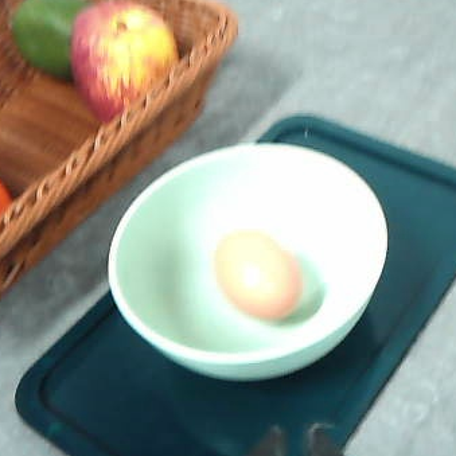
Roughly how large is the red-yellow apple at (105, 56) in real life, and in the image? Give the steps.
Real size ≈ 7.0 cm
Edges: (75, 82), (158, 13)
Apparent size = √((158 - 75)² + (82 - 13)²) = 108 px
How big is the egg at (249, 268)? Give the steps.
Real size ≈ 5.5 cm
Edges: (219, 244), (296, 307)
Apparent size = √((296 - 219)² + (307 - 244)²) = 99 px
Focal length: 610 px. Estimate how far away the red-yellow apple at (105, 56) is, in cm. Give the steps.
Depth = focal length · real size / apparent size = 610 · 7.0 / 108 = 39.5 cm
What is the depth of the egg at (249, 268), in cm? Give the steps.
Depth = focal length · real size / apparent size = 610 · 5.5 / 99 = 33.9 cm
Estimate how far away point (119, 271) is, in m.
0.295
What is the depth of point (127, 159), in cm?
38.8
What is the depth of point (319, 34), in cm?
49.2
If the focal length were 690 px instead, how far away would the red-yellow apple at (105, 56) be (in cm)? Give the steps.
Depth = focal length · real size / apparent size = 690 · 7.0 / 108 = 44.7 cm
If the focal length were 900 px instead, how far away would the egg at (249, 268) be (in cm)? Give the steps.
Depth = focal length · real size / apparent size = 900 · 5.5 / 99 = 50.0 cm
